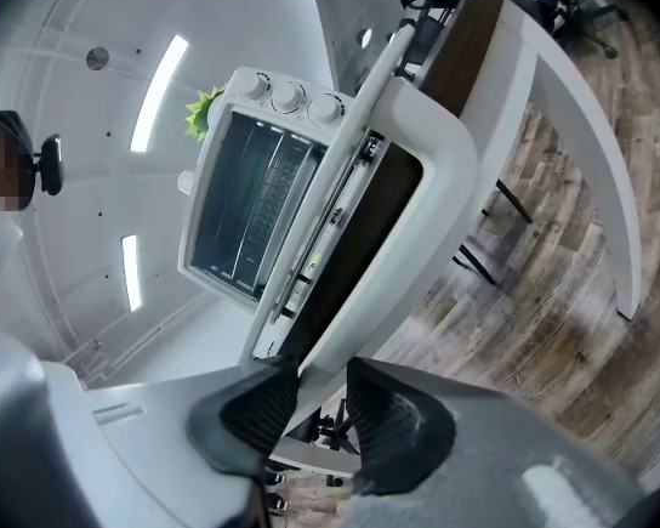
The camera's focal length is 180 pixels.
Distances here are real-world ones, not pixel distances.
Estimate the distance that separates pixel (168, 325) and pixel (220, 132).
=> 165.2 inches
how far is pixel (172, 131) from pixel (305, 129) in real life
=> 145.2 inches
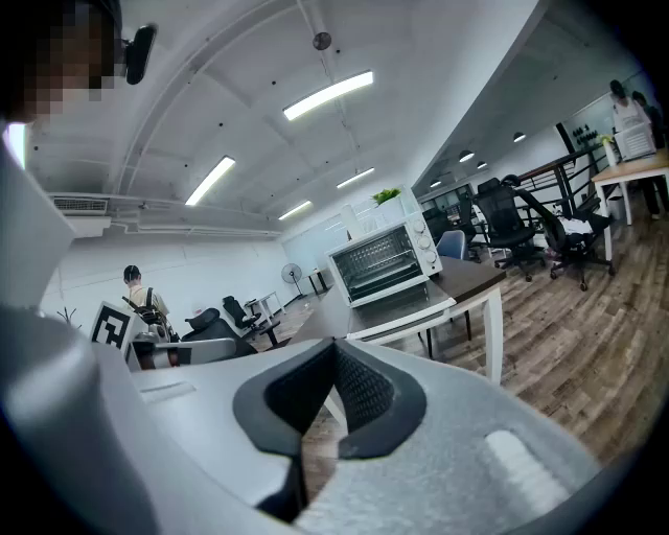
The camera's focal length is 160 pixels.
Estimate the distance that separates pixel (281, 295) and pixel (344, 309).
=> 193.2 inches
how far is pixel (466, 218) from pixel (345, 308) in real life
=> 122.9 inches
